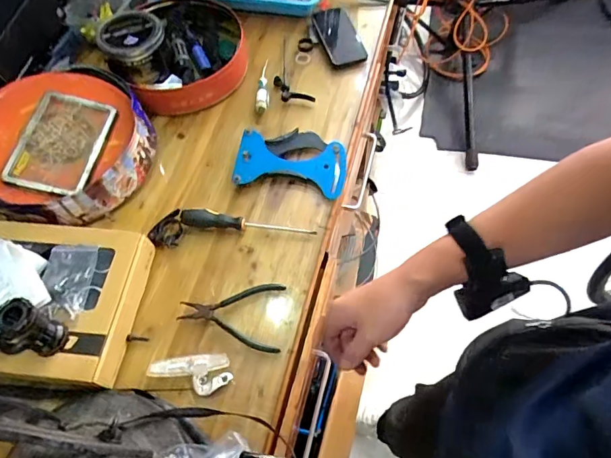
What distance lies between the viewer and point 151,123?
820mm

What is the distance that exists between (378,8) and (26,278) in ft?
2.96

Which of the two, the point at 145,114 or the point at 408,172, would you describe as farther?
the point at 408,172

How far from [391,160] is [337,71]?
2.793 ft

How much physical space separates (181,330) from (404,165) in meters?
1.29

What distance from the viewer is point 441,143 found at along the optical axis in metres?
1.83

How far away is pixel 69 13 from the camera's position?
0.93 m

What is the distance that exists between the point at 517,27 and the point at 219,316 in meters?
2.30

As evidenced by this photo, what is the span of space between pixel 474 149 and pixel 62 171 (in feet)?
5.13

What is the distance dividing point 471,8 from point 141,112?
5.821 ft

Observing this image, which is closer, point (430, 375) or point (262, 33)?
point (262, 33)

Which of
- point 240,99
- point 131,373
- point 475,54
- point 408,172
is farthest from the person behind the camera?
point 475,54

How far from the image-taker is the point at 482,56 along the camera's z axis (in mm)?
2123

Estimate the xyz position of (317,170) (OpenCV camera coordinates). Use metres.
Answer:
(0.021, -0.103, 0.767)

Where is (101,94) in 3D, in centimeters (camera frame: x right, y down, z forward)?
(-37.2, -24.5, 79.3)

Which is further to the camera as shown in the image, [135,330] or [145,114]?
[145,114]

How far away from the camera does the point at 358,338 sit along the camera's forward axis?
0.44 metres

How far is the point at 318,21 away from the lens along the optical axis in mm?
967

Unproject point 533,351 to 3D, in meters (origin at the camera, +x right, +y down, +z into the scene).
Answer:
(0.213, 0.114, 0.405)

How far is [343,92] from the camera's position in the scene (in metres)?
0.89

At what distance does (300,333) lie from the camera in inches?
25.34

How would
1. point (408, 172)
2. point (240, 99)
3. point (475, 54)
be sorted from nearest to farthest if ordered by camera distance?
point (240, 99)
point (408, 172)
point (475, 54)

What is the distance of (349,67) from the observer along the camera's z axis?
2.987 feet
